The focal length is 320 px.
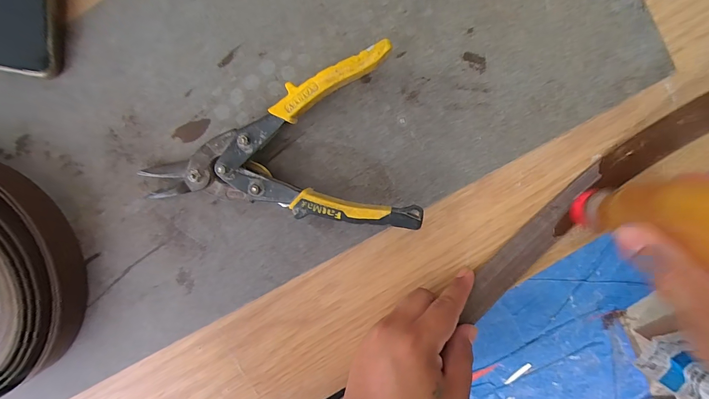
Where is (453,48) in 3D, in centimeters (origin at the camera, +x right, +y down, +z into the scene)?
(8.2, -12.5, 26.8)

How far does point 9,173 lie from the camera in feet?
0.97

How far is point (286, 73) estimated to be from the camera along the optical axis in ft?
0.92

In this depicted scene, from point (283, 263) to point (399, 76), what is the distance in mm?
195

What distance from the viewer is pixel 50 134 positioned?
299mm

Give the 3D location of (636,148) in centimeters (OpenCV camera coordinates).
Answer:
(22.6, -4.1, 26.0)

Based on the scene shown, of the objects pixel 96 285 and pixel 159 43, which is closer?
pixel 159 43

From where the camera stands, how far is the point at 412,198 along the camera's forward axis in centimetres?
28.5

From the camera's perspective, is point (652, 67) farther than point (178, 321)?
No

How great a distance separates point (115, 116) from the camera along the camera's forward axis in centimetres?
29.4

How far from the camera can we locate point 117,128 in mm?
295

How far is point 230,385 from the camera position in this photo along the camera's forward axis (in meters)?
0.32

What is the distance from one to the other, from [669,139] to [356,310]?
289 mm

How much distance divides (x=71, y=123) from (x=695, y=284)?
476 millimetres

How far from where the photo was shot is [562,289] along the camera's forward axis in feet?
2.98

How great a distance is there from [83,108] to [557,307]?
110.0 cm

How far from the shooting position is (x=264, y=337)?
1.016 feet

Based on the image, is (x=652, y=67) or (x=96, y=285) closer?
(x=652, y=67)

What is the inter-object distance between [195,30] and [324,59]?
0.12 meters

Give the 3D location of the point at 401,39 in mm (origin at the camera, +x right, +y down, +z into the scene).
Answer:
(39, -133, 269)

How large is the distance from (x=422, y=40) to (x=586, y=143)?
0.16 metres
